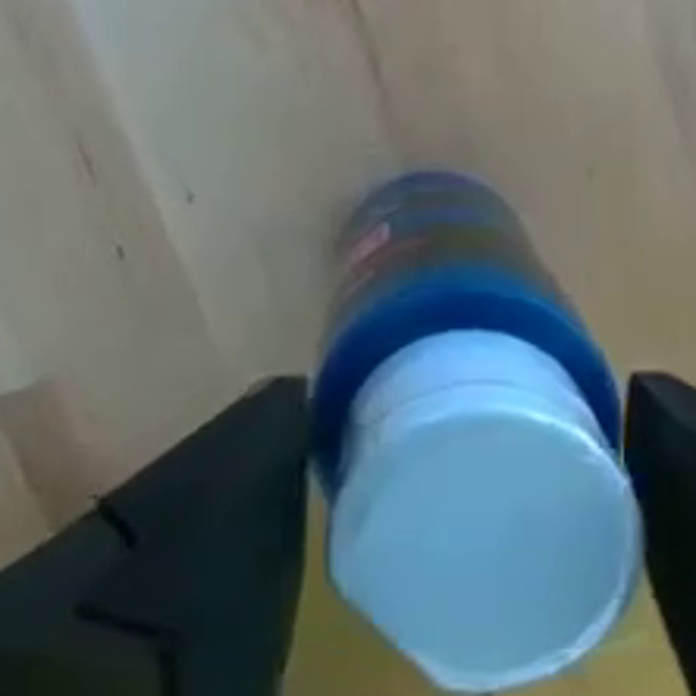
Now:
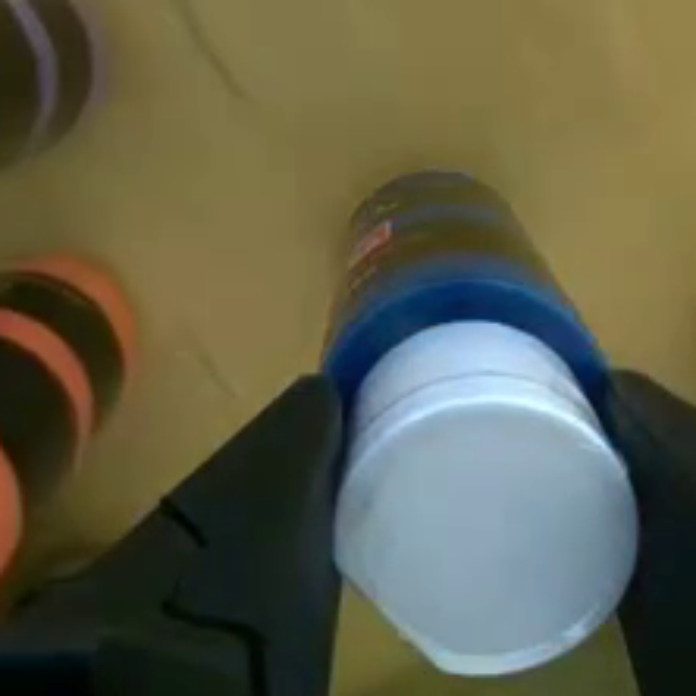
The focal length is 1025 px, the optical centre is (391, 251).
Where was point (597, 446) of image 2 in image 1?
moved
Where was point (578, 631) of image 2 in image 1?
moved
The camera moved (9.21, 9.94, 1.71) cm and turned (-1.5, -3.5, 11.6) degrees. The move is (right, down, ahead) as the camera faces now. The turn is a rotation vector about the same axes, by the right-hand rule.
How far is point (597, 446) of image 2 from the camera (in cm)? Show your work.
In image 1: it moved, so can't triangulate
Depth ≈ 9.0 cm
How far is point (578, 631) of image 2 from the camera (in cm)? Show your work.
In image 1: it moved, so can't triangulate
Depth ≈ 9.3 cm
